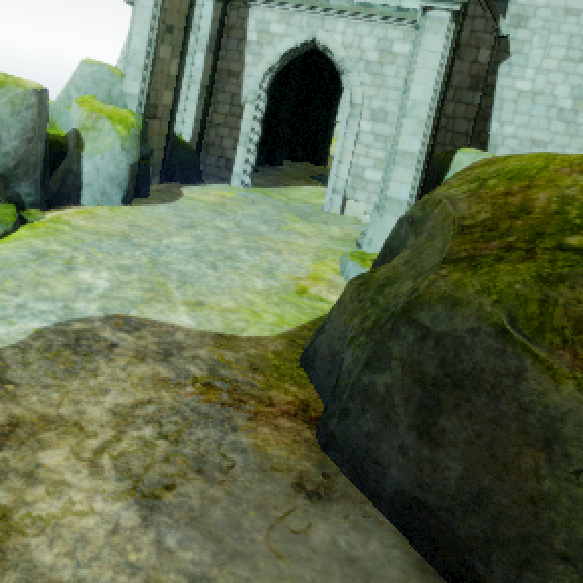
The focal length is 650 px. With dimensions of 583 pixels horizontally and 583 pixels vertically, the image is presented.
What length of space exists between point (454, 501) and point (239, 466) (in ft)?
5.85

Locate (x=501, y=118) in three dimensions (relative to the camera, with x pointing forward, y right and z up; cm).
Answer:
(1869, 593, 503)

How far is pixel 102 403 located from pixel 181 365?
132 centimetres

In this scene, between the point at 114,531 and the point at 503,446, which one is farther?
the point at 503,446

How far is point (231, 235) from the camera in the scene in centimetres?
1382

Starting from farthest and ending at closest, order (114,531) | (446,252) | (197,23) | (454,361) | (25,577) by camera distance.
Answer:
(197,23), (446,252), (454,361), (114,531), (25,577)

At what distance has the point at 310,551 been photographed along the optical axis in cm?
532

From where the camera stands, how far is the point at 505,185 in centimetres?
799

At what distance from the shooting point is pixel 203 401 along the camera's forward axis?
6.99 meters

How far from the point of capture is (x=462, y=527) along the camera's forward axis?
18.0ft

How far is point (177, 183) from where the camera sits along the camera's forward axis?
18.4 metres

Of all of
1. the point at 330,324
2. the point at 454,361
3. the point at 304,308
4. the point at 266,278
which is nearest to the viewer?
the point at 454,361

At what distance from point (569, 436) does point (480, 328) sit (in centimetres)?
107

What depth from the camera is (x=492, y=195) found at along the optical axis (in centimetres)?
784

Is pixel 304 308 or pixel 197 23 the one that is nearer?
pixel 304 308

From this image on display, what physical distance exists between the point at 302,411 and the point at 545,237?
3.07m

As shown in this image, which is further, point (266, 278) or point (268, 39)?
point (268, 39)

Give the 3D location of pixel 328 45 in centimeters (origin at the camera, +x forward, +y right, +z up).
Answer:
(1792, 109, 709)

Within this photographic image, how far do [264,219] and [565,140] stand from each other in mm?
8923

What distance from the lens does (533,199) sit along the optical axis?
751 centimetres

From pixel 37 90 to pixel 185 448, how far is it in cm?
894

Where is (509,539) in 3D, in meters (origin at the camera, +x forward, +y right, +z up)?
(5.26, 1.52, -1.71)

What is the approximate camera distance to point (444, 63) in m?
13.6
